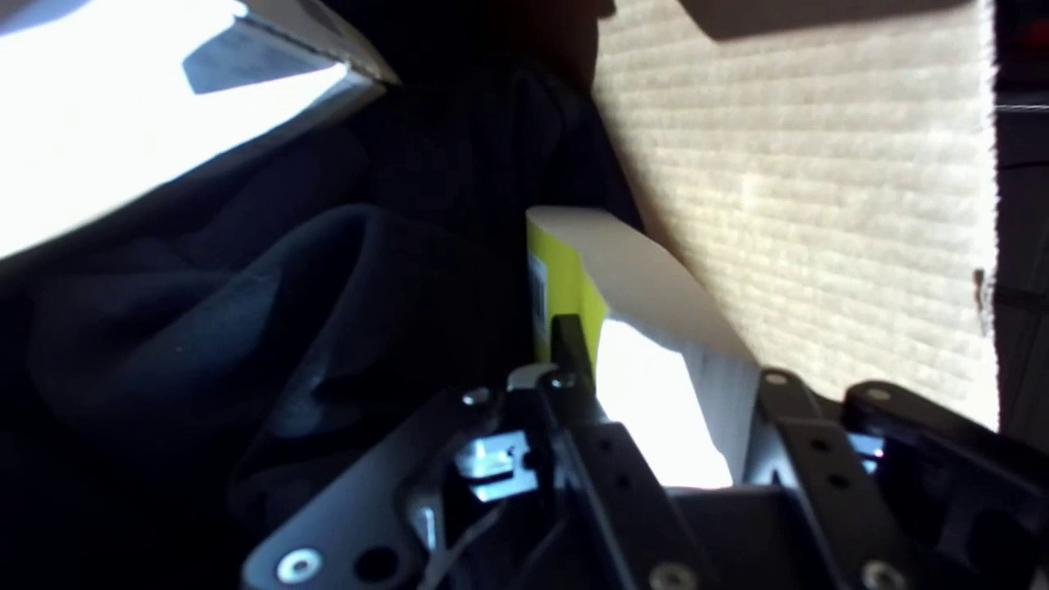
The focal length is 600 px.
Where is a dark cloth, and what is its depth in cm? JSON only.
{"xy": [242, 338], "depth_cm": 14.3}
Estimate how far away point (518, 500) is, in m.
0.122
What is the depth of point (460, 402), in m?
0.116
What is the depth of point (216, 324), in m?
0.139
